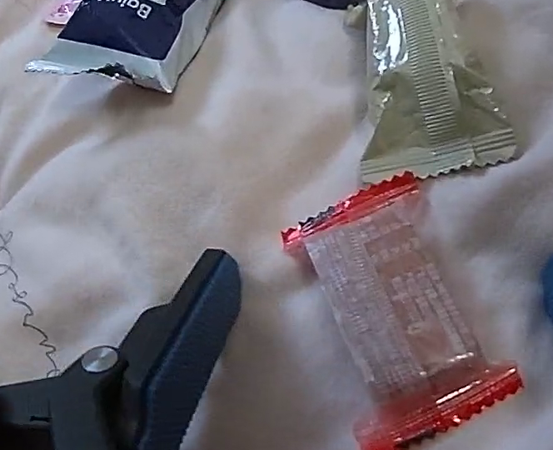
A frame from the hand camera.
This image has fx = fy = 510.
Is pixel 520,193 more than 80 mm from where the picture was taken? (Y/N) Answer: Y
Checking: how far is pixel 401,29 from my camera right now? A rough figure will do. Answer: 123 mm
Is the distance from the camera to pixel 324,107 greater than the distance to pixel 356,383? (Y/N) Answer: Y
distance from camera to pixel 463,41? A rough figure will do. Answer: 118 mm
